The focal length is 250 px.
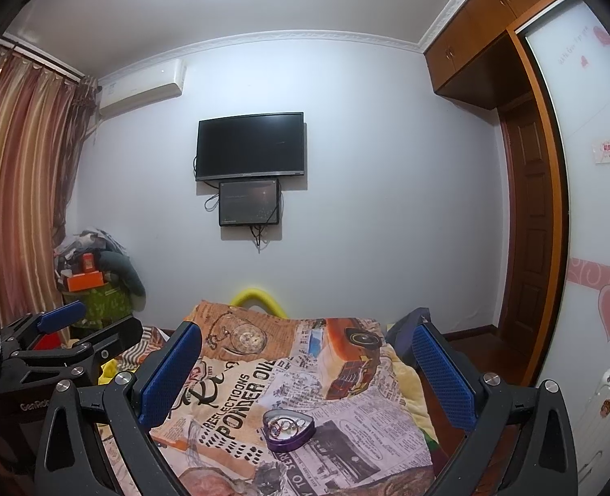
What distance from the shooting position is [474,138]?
159.9cm

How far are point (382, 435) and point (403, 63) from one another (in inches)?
90.92

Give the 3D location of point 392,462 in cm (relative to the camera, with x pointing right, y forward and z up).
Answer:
(14.8, 28.6, -36.0)

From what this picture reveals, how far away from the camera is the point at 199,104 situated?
1.538 m

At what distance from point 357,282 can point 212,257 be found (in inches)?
39.65

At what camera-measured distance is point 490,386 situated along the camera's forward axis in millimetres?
63

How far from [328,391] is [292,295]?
45.29 inches

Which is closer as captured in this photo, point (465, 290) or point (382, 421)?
point (382, 421)

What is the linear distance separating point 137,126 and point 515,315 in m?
3.452

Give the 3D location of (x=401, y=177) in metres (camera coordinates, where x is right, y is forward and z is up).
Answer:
(0.679, 1.621, 0.498)

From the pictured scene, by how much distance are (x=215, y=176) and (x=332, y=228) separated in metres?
0.853

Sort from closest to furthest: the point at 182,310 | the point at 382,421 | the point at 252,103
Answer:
the point at 382,421
the point at 252,103
the point at 182,310

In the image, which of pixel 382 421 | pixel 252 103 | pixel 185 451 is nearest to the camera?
pixel 185 451

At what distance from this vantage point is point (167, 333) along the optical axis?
105.6 centimetres

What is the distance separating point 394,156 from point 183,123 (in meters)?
1.570

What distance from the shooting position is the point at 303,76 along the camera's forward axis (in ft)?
5.050

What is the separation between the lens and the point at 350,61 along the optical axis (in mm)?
1529

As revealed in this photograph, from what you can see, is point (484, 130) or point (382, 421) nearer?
point (382, 421)

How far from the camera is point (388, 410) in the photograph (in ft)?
1.452

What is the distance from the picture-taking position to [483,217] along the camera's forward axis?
65.42 inches

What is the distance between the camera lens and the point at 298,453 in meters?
0.332

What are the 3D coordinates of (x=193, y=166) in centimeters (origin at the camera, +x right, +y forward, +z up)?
(-79.0, 158.5, 58.4)
